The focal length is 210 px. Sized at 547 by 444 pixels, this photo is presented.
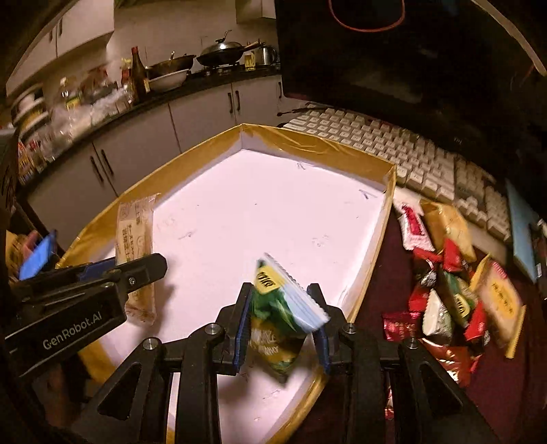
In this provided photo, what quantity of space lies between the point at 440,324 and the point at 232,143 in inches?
12.37

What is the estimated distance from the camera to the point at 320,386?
7.4cm

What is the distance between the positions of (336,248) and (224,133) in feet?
0.686

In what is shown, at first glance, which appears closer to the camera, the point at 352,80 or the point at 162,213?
the point at 162,213

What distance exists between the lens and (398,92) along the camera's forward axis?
24.0 cm

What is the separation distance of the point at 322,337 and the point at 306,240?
0.366 ft

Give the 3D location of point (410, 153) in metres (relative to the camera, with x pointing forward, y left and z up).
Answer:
(0.244, -0.191, 0.117)

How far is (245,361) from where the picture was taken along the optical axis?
4.46 inches

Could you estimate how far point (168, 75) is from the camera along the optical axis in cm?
63.5

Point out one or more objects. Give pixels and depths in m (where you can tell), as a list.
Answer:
- pale keyboard [393,147]: 0.253 m
- white tray [308,143]: 0.250 m
- worktop [386,283]: 0.152 m
- dark monitor [410,51]
- green snack bag [277,321]: 0.089 m

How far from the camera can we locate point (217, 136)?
0.249 meters

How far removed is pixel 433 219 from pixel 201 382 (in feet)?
0.776

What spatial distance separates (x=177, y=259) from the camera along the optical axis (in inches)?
6.54

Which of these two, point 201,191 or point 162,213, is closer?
point 162,213

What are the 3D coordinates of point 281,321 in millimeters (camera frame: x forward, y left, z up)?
(87, -2, -38)

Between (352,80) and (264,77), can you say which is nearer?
(352,80)

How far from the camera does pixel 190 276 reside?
0.511 ft

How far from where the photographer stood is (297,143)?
256mm
